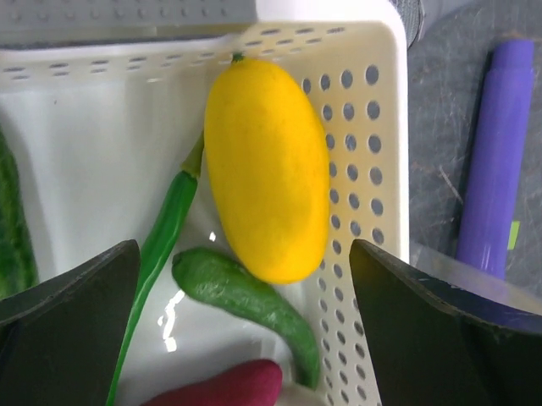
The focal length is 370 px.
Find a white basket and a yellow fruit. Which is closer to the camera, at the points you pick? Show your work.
White basket: pixel (96, 106), depth: about 17.3 cm
Yellow fruit: pixel (266, 151), depth: about 15.2 cm
Compare the depths: 15.2 < 17.3
Answer: yellow fruit
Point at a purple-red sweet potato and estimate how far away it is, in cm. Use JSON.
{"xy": [246, 385], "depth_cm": 20.7}
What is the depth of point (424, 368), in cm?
8.7
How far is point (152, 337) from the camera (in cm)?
20.7
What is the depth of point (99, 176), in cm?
17.9
